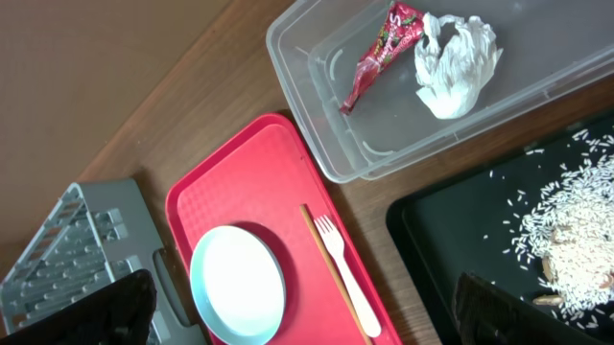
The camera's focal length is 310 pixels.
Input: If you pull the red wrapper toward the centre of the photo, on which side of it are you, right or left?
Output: Left.
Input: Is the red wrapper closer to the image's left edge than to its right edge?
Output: No.
